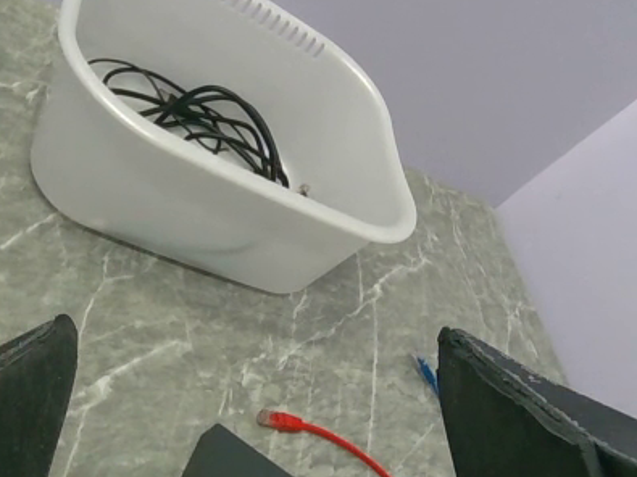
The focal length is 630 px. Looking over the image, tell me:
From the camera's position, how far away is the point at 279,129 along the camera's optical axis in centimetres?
74.7

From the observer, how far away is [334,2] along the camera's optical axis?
29.55 inches

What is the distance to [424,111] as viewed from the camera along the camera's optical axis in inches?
36.43

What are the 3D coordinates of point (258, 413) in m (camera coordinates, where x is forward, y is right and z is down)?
(0.529, -0.051, 0.149)

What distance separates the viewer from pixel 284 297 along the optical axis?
2.097 ft

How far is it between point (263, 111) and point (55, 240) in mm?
317

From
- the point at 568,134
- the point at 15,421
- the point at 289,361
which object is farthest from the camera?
the point at 568,134

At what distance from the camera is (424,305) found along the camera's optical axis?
80.2cm

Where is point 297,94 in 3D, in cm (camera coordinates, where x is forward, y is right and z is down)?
(72.3, -2.5, -16.3)

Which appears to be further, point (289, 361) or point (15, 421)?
point (289, 361)

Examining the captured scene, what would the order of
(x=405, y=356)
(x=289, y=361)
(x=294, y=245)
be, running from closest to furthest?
1. (x=294, y=245)
2. (x=289, y=361)
3. (x=405, y=356)

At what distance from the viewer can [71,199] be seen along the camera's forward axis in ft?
1.625

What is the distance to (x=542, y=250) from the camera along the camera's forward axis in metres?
1.057

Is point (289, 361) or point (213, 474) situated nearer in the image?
point (213, 474)

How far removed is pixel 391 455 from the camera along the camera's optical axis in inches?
23.80

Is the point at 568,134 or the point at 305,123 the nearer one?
the point at 305,123

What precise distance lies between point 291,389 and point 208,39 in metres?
0.369

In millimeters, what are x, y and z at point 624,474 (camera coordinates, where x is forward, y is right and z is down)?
(71, 34, 26)

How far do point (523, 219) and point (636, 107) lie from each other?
241mm

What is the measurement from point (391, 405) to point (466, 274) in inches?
12.92

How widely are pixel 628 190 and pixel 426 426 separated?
0.538m

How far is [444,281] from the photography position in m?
0.869

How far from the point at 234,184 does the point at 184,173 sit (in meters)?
0.037
